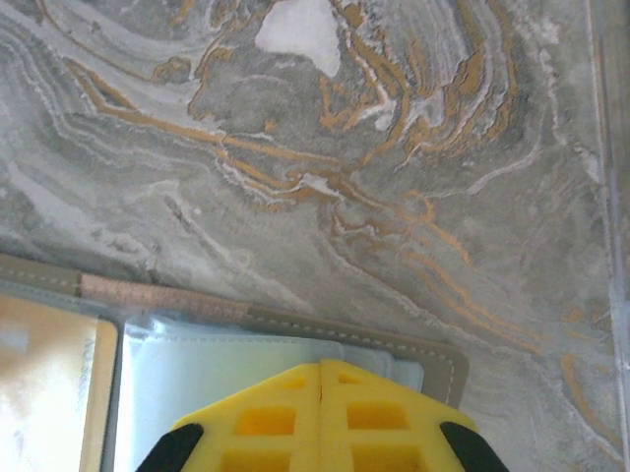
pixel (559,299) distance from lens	3.8 in.
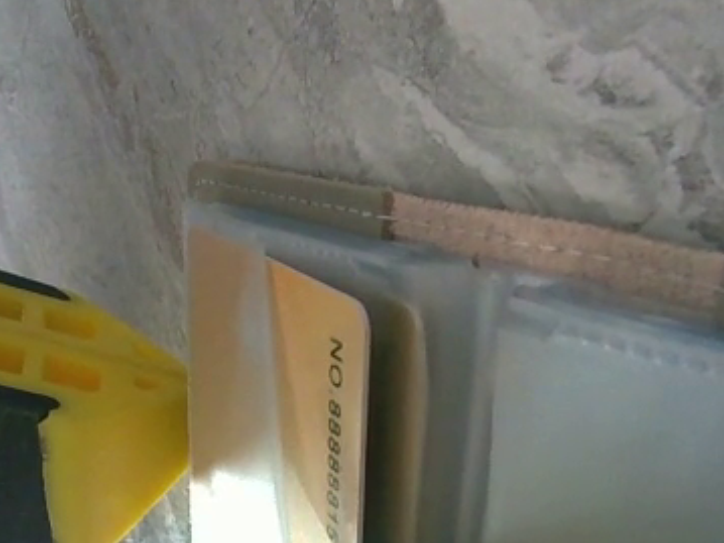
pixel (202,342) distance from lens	4.9 in.
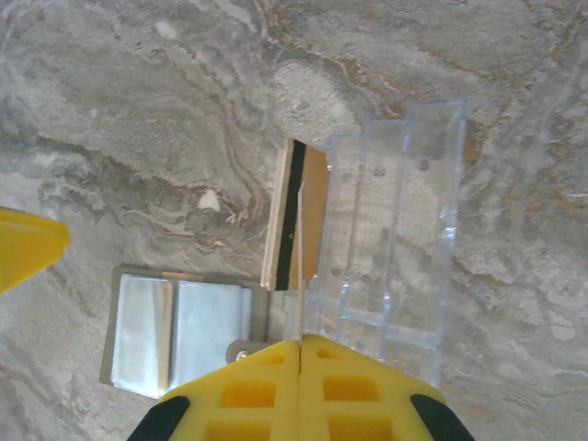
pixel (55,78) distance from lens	15.7 in.
